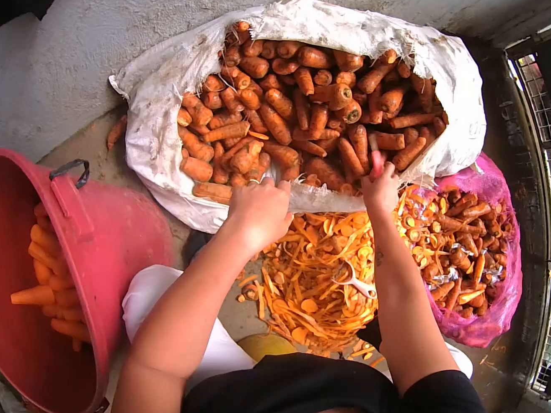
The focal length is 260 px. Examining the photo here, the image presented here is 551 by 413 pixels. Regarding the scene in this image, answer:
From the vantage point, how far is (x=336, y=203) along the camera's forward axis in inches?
25.05

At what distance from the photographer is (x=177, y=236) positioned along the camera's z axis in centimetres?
73.6

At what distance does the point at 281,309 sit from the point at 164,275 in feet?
1.680

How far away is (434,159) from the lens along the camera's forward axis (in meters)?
0.573

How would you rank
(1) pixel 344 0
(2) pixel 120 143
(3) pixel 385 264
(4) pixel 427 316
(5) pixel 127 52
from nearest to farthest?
1. (4) pixel 427 316
2. (3) pixel 385 264
3. (5) pixel 127 52
4. (1) pixel 344 0
5. (2) pixel 120 143

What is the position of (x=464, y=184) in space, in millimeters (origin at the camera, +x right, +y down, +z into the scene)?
(616, -78, 672)

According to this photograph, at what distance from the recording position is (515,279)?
638 mm

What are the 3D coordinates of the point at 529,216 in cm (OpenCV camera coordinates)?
(148.2, 4.4, 94.9)

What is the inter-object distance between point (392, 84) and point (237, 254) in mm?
602

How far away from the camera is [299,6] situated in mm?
472

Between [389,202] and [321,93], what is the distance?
30.9cm

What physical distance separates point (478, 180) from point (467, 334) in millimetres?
576

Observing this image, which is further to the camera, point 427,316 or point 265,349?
point 265,349

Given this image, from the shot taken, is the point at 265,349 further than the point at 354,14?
Yes

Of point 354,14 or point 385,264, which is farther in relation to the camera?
point 354,14

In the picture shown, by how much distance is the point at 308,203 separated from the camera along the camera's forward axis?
2.084 ft

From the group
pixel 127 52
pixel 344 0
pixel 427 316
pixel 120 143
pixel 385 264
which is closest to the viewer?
pixel 427 316

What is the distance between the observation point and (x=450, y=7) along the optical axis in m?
0.640

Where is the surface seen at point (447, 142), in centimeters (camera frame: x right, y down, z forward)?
(44.6, -17.5, 54.8)

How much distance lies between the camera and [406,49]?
18.80 inches

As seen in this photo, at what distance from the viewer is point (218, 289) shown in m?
0.258

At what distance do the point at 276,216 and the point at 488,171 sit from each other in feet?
2.725

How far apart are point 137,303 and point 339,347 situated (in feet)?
2.422
